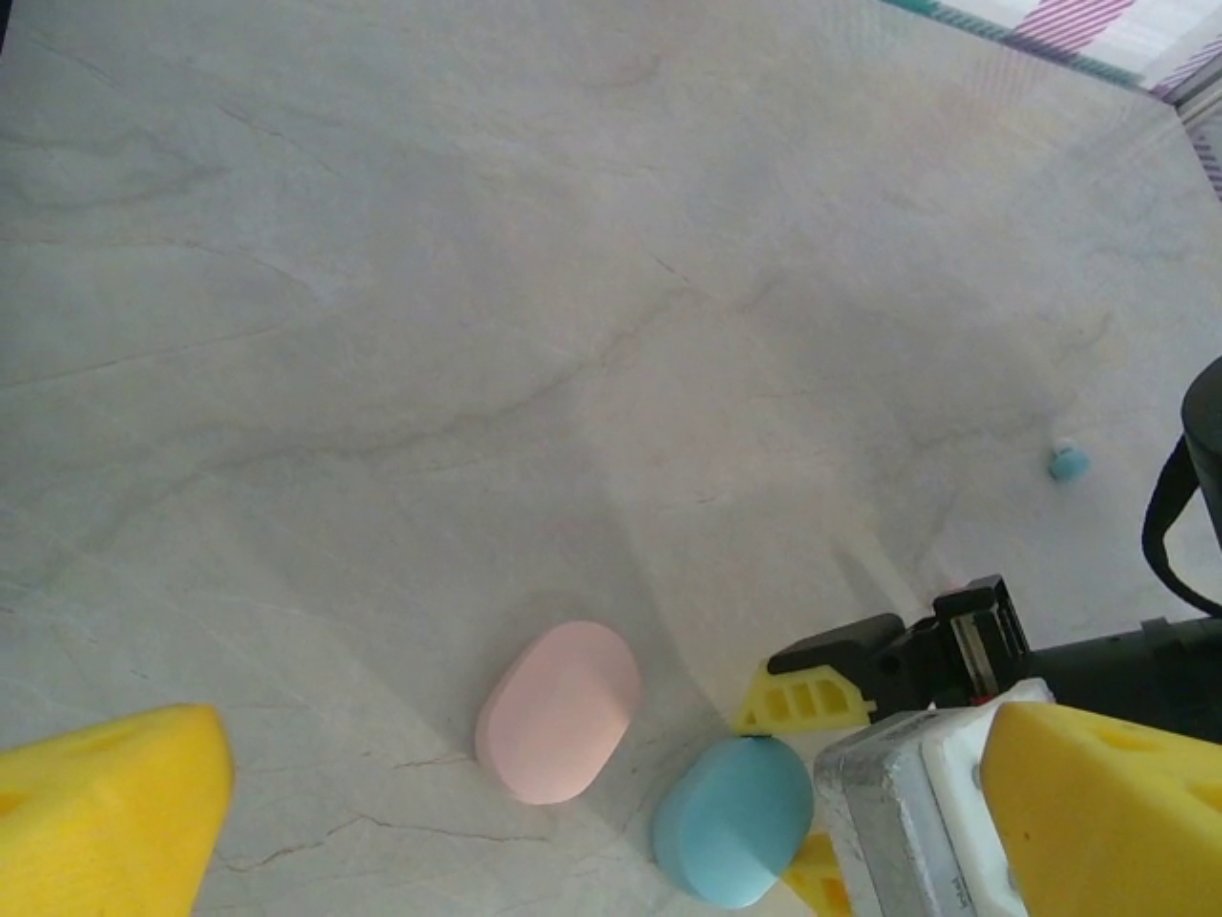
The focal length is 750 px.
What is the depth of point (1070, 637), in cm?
37.6
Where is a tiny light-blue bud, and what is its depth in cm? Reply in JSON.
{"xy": [1068, 461], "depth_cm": 41.1}
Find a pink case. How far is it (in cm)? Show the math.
Position in the image: (558, 709)
Edges: (505, 788), (616, 633)
Apparent span = sqrt((616 - 505)^2 + (788 - 633)^2) = 191 px
True span ≈ 5.9 cm
Depth = focal length * true span / apparent span = 750 * 5.9 / 191 = 23.2 cm
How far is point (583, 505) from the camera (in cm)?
29.1
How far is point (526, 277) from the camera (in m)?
0.319
